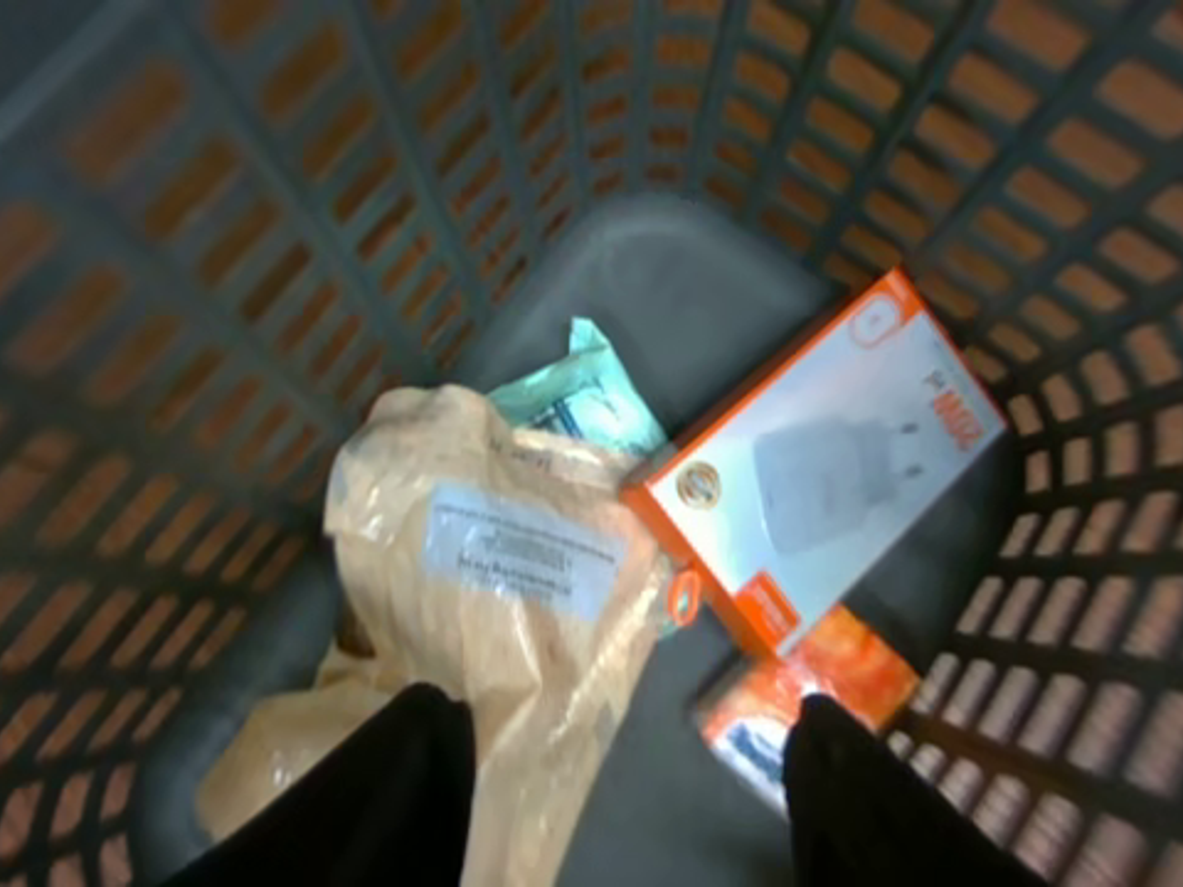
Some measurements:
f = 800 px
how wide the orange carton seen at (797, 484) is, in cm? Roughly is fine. Looks like 8cm.
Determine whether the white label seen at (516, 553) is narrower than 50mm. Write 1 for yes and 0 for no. 1
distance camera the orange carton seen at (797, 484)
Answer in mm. It's 285mm away.
